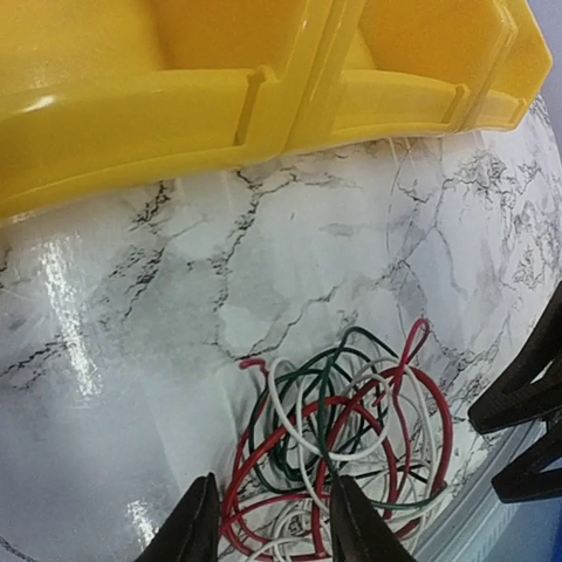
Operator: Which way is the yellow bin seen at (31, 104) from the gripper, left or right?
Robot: left
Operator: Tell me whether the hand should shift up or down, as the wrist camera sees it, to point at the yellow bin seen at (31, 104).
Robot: up
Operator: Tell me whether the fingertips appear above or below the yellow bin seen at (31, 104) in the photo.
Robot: below
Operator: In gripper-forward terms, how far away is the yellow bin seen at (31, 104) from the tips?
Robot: about 0.5 centimetres
